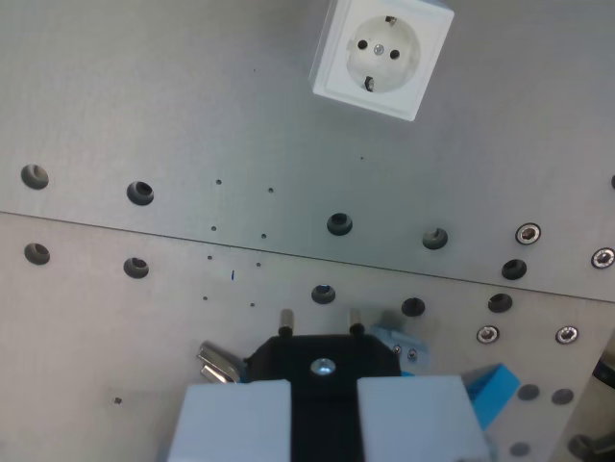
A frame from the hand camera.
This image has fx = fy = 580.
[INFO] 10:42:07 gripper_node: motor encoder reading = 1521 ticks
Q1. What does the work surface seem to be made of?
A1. It seems to be made of grey metal.

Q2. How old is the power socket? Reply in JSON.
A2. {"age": null, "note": "can't tell from the photo"}

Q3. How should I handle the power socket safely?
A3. Keep it dry; don't poke the holes.

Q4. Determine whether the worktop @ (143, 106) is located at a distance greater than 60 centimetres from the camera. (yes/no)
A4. No.

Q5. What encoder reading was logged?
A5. 1521 ticks

